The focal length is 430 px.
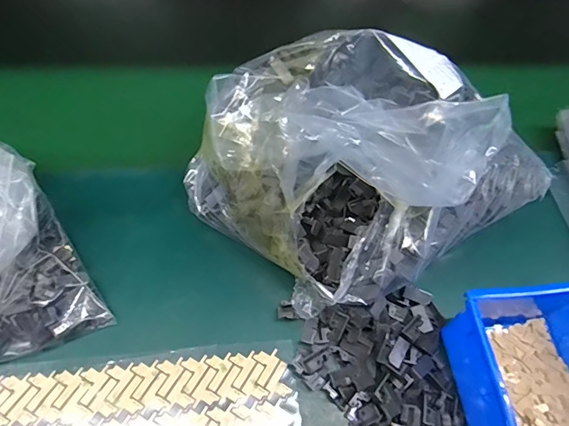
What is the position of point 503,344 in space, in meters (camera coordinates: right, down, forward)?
(0.167, 0.100, 0.325)

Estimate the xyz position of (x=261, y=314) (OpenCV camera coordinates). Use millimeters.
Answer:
(-18, 76, 325)

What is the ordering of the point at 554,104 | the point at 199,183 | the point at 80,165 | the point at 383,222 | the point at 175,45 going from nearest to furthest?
the point at 383,222 < the point at 199,183 < the point at 80,165 < the point at 554,104 < the point at 175,45

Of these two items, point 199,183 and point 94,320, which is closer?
point 94,320

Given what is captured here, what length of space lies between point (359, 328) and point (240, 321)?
88mm

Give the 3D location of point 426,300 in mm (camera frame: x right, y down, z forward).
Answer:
(109, 67, 329)

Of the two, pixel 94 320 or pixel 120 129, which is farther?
pixel 120 129

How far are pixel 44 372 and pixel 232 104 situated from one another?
0.742 ft

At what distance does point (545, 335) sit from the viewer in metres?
0.33

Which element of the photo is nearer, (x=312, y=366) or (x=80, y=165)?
(x=312, y=366)

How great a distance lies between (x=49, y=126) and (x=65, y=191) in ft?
0.27

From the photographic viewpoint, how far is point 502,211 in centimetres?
34.5

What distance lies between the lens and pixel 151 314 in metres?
0.32

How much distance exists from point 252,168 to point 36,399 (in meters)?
0.21

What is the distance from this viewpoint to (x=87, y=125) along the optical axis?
1.358 ft

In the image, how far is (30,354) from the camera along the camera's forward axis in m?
0.30

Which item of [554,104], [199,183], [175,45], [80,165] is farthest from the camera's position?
[175,45]

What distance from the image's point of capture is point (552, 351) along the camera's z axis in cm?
32.3

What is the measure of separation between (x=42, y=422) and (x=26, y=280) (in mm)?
93

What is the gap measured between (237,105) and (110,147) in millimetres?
159

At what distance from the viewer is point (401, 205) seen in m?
0.29

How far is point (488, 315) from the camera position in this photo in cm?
32.9

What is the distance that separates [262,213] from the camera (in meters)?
0.30
